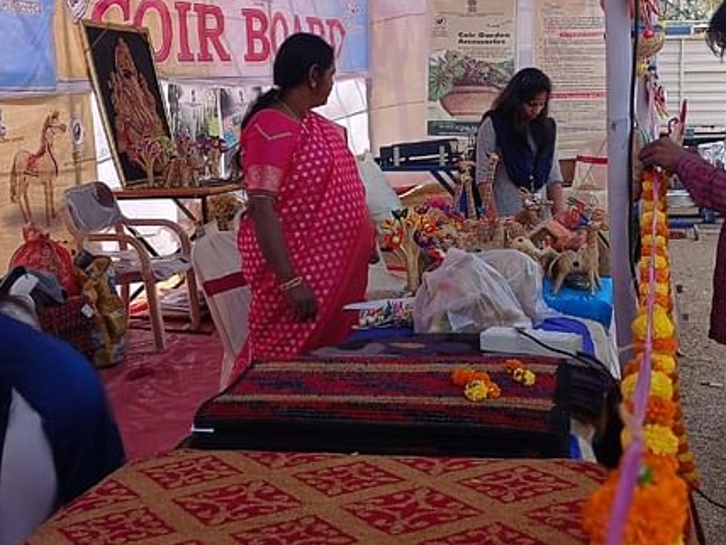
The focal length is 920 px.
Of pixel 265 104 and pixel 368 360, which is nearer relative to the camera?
pixel 368 360

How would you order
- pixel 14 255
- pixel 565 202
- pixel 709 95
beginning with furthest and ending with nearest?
1. pixel 709 95
2. pixel 14 255
3. pixel 565 202

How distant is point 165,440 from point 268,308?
156cm

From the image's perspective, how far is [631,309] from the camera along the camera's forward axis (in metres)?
3.05

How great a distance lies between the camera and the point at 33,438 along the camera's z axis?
2131 millimetres

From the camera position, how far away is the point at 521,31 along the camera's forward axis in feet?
35.0

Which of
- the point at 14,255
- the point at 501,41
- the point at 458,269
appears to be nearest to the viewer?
the point at 458,269

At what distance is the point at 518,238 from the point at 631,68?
0.93m

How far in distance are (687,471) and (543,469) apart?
0.59 m

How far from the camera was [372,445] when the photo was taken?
69.9 inches

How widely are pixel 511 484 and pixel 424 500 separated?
143 millimetres

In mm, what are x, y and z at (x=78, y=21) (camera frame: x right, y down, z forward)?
(-1935, -1718, 6294)

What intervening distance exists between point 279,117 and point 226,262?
1.09 meters

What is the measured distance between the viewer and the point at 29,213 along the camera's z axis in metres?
5.86

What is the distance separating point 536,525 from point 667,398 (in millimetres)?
258

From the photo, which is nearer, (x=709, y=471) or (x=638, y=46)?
(x=638, y=46)

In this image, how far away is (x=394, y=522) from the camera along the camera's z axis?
137 cm

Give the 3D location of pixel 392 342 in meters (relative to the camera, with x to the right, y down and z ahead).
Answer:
(0.08, 0.19, 2.52)

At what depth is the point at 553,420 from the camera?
5.75 feet

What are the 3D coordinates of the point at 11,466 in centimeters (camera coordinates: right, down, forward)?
(-78, 43, 211)

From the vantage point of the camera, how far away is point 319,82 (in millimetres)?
2868

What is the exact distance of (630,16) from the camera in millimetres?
2705

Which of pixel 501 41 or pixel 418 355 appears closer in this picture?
pixel 418 355
